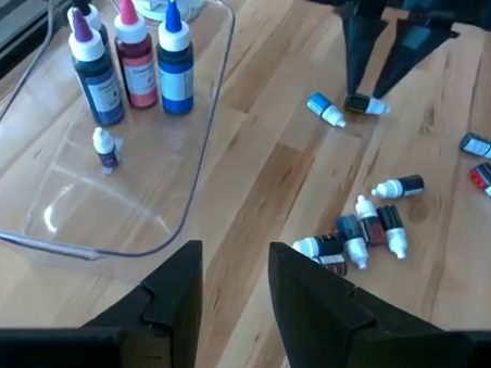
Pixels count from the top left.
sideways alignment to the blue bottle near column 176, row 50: left 0.04 meters
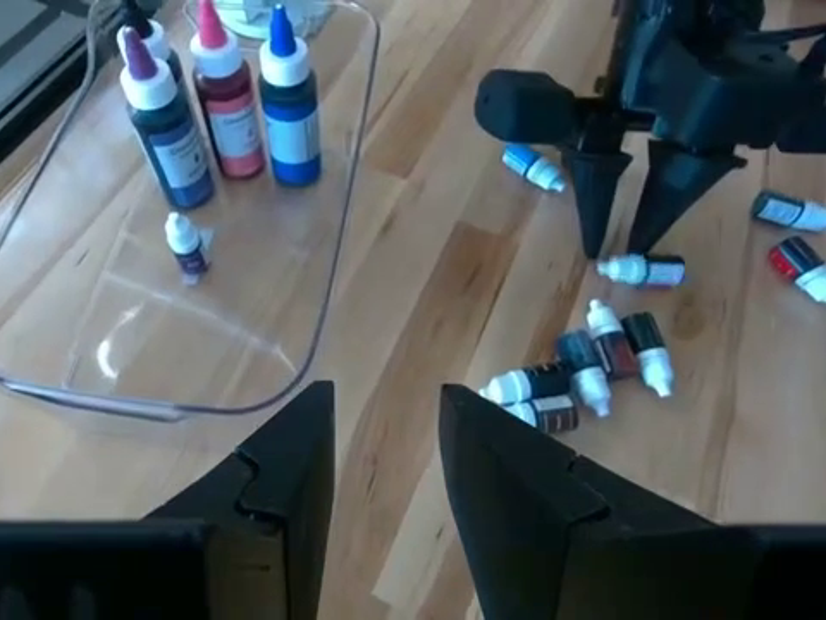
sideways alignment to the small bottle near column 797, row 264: right 0.27 meters
